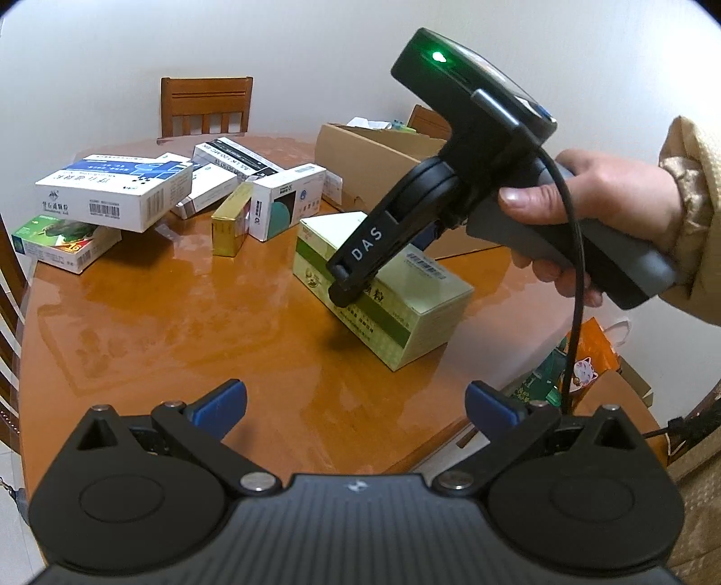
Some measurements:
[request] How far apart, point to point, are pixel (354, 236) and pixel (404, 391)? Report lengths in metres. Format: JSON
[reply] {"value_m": 0.114}
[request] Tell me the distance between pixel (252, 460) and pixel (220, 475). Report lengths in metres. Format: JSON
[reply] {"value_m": 0.112}
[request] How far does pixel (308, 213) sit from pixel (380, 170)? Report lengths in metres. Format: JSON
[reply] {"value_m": 0.103}
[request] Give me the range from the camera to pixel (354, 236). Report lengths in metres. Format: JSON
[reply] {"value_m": 0.173}
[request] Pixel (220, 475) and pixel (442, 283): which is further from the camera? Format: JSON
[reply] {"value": "pixel (442, 283)"}
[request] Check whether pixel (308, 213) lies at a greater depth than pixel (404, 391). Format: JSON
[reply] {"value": true}
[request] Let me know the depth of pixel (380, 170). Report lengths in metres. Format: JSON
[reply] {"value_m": 0.357}
